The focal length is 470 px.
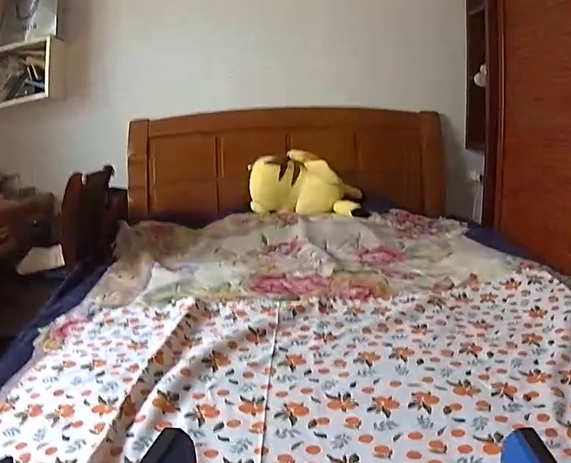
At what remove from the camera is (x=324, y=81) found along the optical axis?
84.39 inches

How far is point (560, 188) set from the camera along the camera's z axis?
1.364 metres

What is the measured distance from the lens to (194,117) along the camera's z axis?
6.791 ft

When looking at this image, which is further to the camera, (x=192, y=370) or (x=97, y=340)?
(x=97, y=340)

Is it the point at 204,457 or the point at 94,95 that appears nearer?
the point at 204,457

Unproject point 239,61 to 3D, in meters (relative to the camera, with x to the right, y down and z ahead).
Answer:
(-0.230, -0.800, 2.109)

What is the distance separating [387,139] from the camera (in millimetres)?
2120

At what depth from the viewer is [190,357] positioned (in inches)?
31.77

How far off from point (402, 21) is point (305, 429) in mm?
2067

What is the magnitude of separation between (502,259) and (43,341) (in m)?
1.183

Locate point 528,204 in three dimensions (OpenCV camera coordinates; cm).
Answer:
(88.7, -12.8, 158.6)

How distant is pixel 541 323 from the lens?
86.7cm

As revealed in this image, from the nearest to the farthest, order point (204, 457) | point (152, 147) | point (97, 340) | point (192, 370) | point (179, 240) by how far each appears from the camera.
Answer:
point (204, 457), point (192, 370), point (97, 340), point (179, 240), point (152, 147)

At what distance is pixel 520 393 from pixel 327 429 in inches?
12.58

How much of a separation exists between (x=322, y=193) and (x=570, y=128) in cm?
97.0

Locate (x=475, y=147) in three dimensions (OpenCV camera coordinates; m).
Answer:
(0.892, -0.432, 2.119)

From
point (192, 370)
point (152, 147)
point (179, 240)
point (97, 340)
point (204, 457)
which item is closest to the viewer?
point (204, 457)

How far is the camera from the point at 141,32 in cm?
205.1

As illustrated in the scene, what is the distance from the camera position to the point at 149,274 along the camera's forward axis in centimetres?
139.9

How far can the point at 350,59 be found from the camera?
213.2 centimetres

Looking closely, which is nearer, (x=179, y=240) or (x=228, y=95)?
(x=179, y=240)

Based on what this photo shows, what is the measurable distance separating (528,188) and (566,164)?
0.855ft

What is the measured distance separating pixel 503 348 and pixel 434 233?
98.8 cm
